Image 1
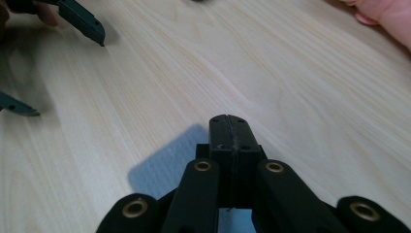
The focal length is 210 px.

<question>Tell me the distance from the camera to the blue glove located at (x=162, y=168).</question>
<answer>Maybe 5.4 in.</answer>
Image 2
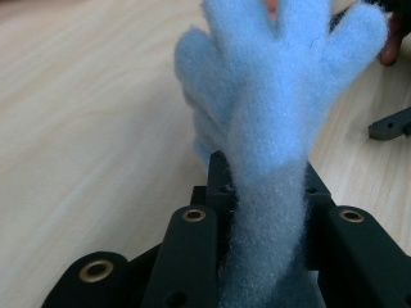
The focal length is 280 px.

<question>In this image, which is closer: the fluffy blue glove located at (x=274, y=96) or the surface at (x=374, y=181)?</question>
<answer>The closer one is the fluffy blue glove located at (x=274, y=96).</answer>
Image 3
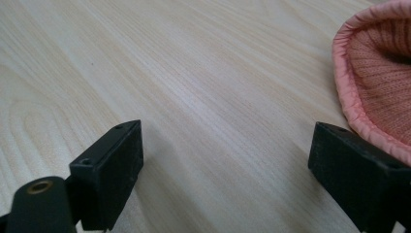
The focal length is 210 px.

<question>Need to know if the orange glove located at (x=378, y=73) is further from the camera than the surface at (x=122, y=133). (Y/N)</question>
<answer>Y</answer>
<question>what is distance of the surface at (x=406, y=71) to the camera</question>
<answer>3.6 in or so.</answer>
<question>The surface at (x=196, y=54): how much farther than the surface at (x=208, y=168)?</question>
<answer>The surface at (x=196, y=54) sits 1.4 in further back.</answer>
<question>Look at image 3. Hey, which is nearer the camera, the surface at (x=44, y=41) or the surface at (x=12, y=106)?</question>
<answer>The surface at (x=12, y=106) is nearer.</answer>
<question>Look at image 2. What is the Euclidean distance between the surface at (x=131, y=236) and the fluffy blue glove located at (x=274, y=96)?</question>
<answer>Approximately 3.7 in.</answer>
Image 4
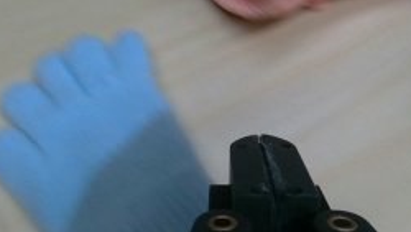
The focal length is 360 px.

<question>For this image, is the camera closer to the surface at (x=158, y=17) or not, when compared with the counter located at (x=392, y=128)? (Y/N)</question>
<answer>N</answer>
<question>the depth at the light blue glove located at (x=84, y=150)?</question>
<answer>That's 6.4 in.</answer>
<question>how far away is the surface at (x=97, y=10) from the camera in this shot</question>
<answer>That's 8.4 in.</answer>
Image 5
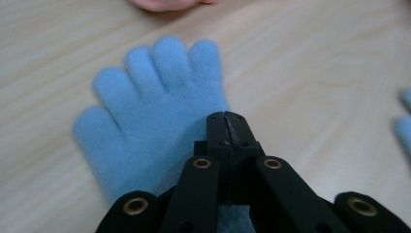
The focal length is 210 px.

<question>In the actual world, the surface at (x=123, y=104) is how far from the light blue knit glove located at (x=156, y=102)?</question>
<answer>Looks like 0.6 in.</answer>
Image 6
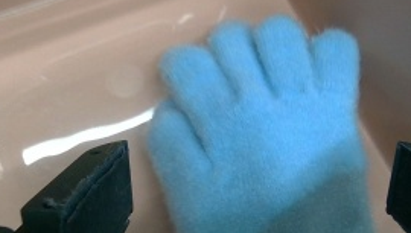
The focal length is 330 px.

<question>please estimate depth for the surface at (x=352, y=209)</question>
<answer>Close to 3.7 in.</answer>
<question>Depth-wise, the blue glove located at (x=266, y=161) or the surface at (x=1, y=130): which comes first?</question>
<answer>The closer one is the blue glove located at (x=266, y=161).</answer>
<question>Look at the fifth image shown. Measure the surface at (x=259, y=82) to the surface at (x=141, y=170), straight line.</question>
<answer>I'd say 3.5 in.</answer>
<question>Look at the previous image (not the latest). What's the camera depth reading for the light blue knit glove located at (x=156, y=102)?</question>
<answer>4.0 in, roughly.</answer>
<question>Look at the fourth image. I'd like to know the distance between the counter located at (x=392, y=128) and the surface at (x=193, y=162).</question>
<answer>Just about 3.8 in.</answer>
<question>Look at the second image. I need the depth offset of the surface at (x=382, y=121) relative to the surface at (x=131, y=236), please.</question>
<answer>The gap is 1.2 in.</answer>
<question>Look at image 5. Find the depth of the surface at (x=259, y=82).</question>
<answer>The depth is 5.4 in.</answer>
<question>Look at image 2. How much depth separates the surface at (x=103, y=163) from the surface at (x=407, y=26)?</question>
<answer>Roughly 1.9 in.</answer>
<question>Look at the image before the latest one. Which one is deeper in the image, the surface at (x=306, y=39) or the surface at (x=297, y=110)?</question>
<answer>I think the surface at (x=306, y=39).</answer>
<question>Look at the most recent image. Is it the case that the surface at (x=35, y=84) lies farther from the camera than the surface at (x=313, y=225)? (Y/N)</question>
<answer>Y</answer>
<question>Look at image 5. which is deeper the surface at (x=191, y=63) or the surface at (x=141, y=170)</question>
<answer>The surface at (x=191, y=63) sits farther back.</answer>
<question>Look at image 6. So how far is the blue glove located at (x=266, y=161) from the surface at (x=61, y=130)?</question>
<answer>Close to 3.4 in.</answer>
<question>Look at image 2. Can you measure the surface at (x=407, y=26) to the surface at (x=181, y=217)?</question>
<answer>About 9.0 in apart.</answer>
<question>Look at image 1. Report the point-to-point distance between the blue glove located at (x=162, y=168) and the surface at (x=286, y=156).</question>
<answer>Approximately 3.1 in.</answer>
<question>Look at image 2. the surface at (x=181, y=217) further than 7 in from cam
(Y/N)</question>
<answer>N</answer>
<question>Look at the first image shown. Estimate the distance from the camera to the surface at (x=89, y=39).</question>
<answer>It's 8.0 in away.</answer>
